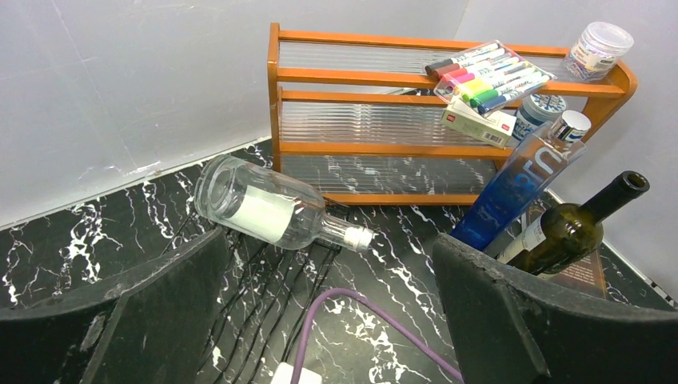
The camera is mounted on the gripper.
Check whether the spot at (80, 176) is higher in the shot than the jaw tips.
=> Yes.
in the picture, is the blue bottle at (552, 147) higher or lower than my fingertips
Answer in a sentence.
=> The blue bottle at (552, 147) is higher in the picture.
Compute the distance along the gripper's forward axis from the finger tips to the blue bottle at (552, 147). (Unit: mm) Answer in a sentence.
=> The forward distance from the fingertips along the gripper's pointing direction to the blue bottle at (552, 147) is 227 millimeters.
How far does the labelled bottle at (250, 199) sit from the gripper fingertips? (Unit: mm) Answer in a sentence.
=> The labelled bottle at (250, 199) sits 326 millimeters from the gripper's fingertips.
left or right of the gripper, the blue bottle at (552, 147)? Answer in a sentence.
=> Relative to the gripper, the blue bottle at (552, 147) is on the right.
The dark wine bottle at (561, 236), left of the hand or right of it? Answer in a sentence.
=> To grasp the dark wine bottle at (561, 236), the jaws have to slide right.
